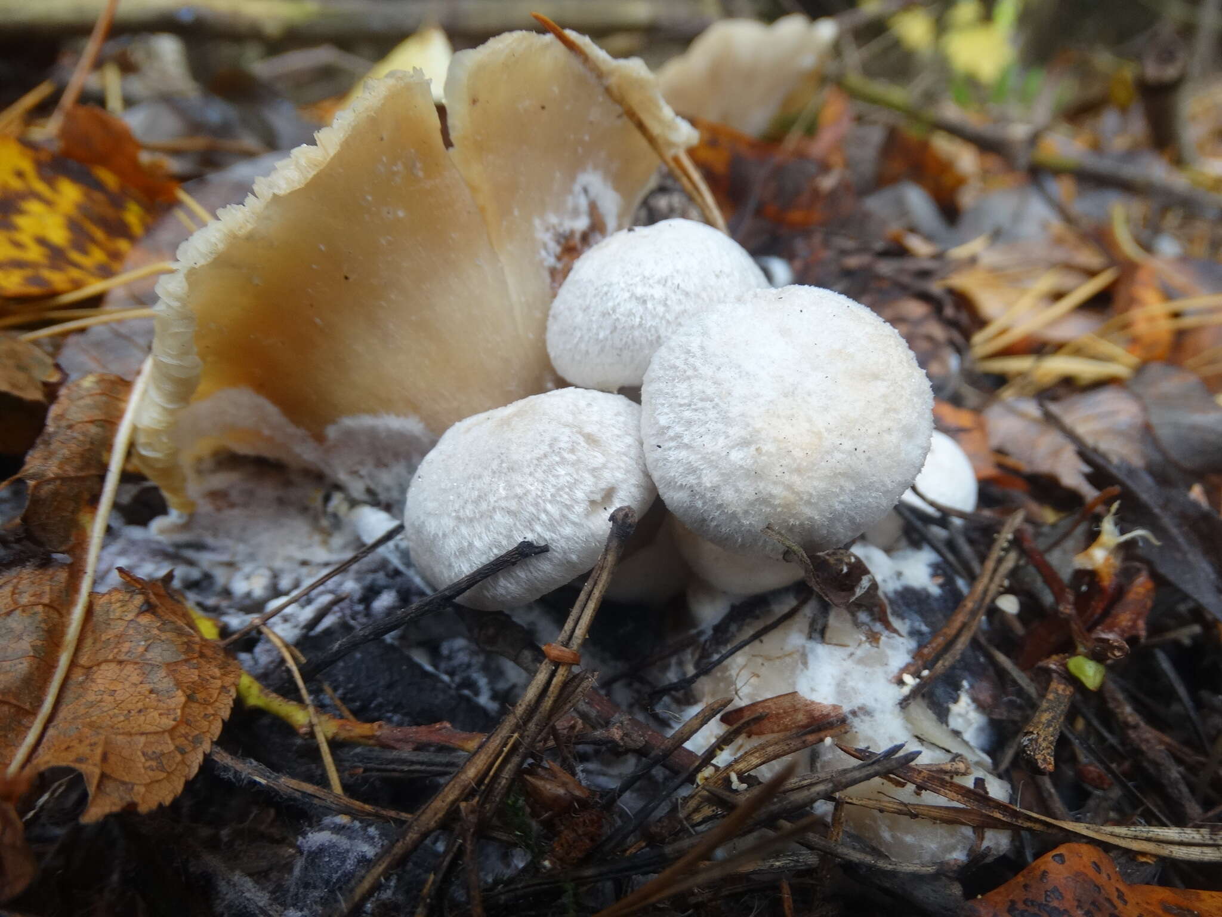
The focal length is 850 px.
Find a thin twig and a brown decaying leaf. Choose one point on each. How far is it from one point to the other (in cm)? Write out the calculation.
Thin twig: at (419, 608), depth ~ 9.6 cm
Brown decaying leaf: at (71, 459), depth ~ 10.2 cm
Offset across the image ~ 4.7 cm
Depth offset = 10.2 - 9.6 = 0.6 cm
Distance = sqrt(offset across the image**2 + depth offset**2) = sqrt(4.7**2 + 0.6**2) = 4.7 cm
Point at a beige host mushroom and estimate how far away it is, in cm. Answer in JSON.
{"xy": [395, 267], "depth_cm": 10.6}
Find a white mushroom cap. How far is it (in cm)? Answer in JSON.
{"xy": [783, 421], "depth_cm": 8.3}
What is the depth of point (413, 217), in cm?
10.5
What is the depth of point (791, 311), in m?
0.089
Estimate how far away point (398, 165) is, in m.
0.100
